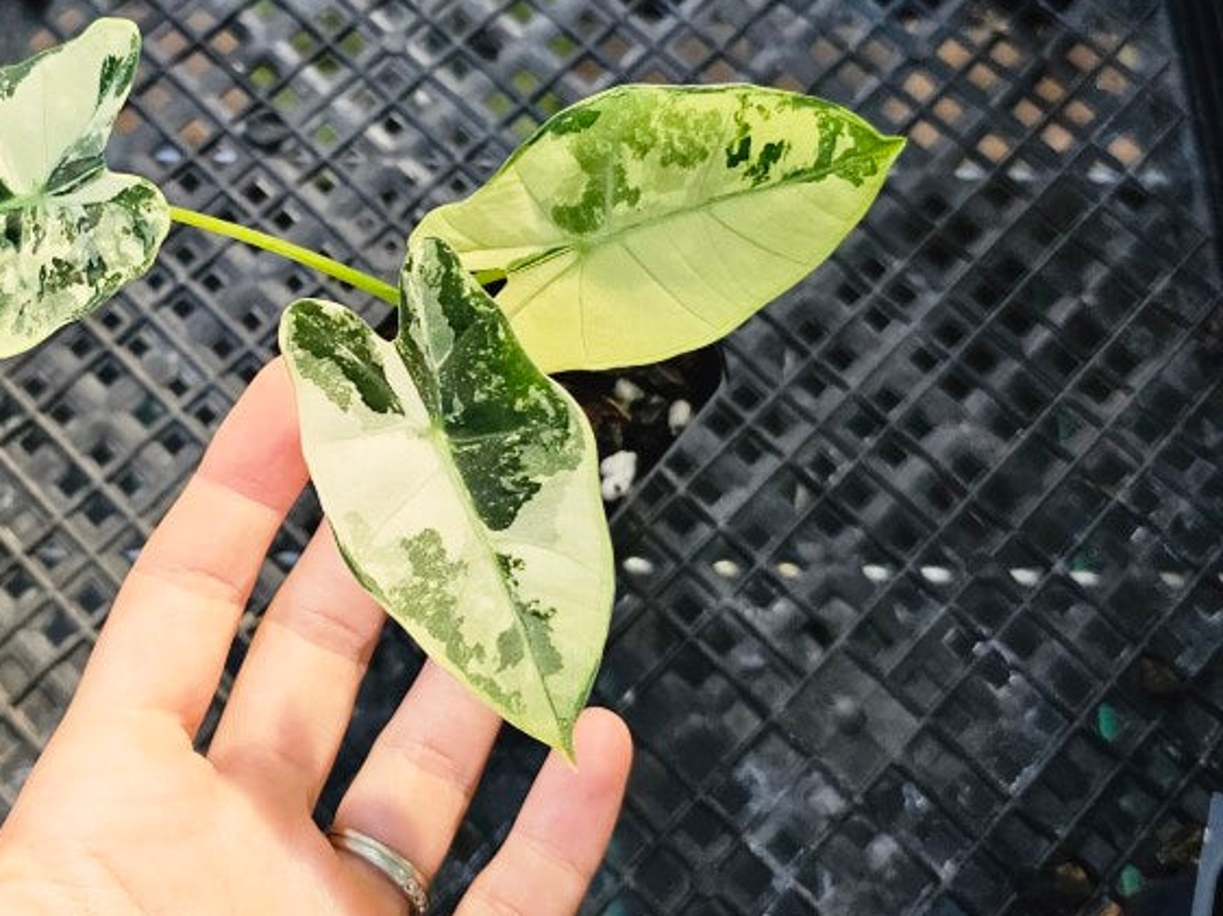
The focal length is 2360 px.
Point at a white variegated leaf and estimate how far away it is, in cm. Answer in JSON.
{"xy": [460, 488], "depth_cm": 40.2}
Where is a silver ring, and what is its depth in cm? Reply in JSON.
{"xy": [386, 864], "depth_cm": 47.4}
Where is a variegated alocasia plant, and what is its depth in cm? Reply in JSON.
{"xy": [453, 366], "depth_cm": 40.5}
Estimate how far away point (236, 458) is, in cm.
48.9
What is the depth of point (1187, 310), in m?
0.546
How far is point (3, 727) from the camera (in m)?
0.510
